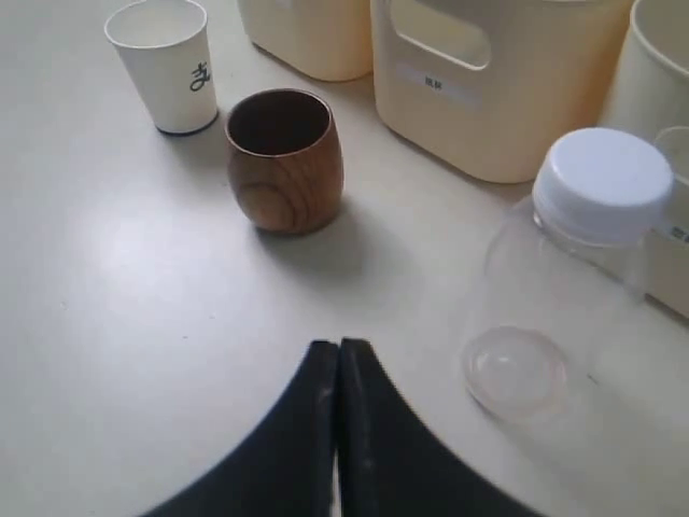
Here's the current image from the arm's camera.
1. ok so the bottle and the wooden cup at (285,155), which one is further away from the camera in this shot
I think the wooden cup.
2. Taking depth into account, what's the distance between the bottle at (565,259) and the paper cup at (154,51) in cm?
About 30.6 cm, straight-line.
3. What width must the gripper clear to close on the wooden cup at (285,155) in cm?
Approximately 6.8 cm.
